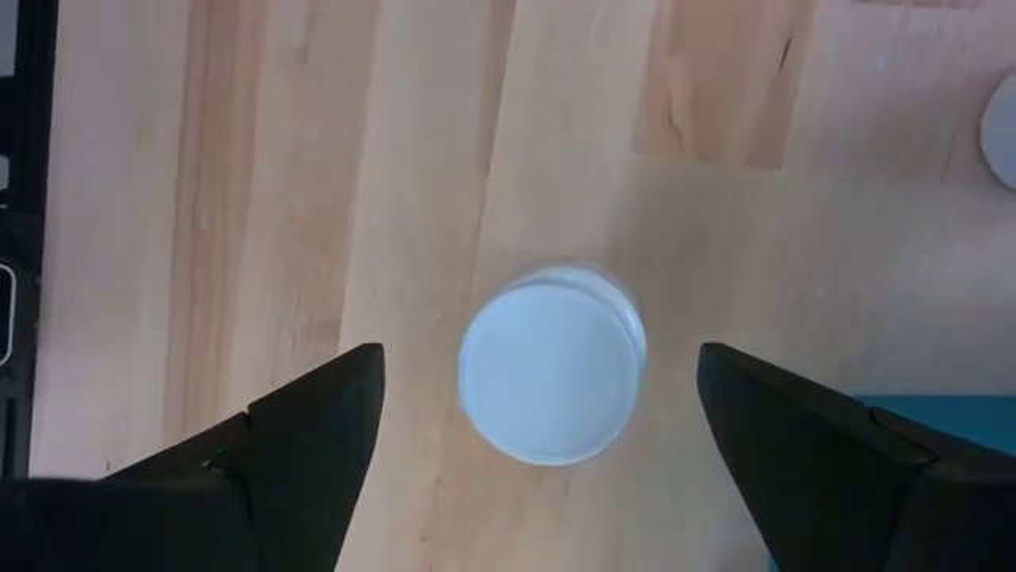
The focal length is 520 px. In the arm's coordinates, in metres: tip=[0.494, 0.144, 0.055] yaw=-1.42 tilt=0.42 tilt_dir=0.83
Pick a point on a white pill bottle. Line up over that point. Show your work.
White pill bottle: pixel (553, 369)
Where the gripper would land: (554, 371)
Offset right in the picture ≈ 0.002 m
Offset up in the picture ≈ 0.003 m
Picture right, in the arm's axes = (cos(yaw), sin(yaw)) = (cos(-1.42), sin(-1.42)) = (0.150, -0.989)
Picture up, in the arm's axes = (-sin(yaw), cos(yaw)) = (0.989, 0.150)
Move = offset right × picture right + offset up × picture up = 0.002 × (0.150, -0.989) + 0.003 × (0.989, 0.150) = (0.003, -0.002) m
Goal = tip + move = (0.494, 0.144) + (0.003, -0.002) = (0.497, 0.142) m
Length of the move = √(0.003² + (-0.002)²) = 0.004 m
Lined up to begin with (within 0.02 m)? 0.004 < 0.02, so yes
